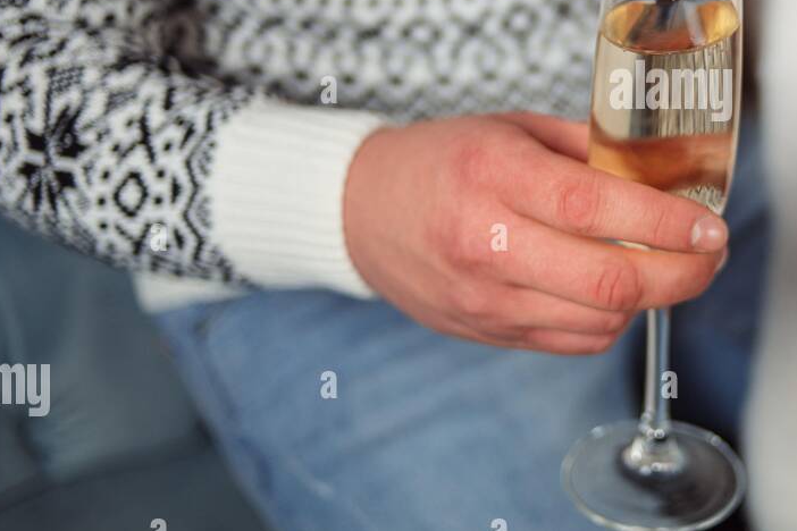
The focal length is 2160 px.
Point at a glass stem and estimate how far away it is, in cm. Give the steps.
Pixel: (655, 406)
Edge pixels: (654, 475), (660, 308)
Apparent size = √((660 - 654)² + (475 - 308)²) = 167 px
True size ≈ 6.2 cm
Depth = focal length × true size / apparent size = 2160 × 6.2 / 167 = 80.2 cm
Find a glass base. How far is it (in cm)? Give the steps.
Pixel: (654, 480)
Edge pixels: (563, 474), (745, 485)
Apparent size = √((745 - 563)² + (485 - 474)²) = 182 px
True size ≈ 6.7 cm
Depth = focal length × true size / apparent size = 2160 × 6.7 / 182 = 79.5 cm
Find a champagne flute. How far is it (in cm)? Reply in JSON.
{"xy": [684, 159], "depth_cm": 69.6}
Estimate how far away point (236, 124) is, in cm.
76.5
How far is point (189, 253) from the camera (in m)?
0.777
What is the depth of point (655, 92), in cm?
68.2
